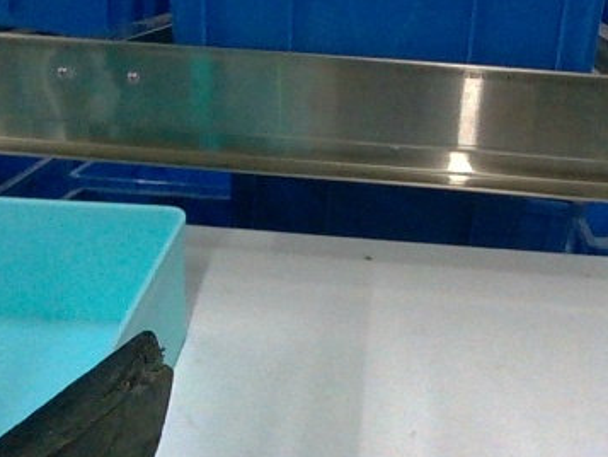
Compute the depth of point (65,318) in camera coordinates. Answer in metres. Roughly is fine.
roughly 0.52 metres
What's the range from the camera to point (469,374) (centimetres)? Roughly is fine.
roughly 48 centimetres
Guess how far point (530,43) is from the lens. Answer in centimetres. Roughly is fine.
roughly 51 centimetres
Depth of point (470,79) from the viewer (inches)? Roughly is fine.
roughly 20 inches
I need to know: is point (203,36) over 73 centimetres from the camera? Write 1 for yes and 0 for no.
0
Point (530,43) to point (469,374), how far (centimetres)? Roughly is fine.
roughly 25 centimetres
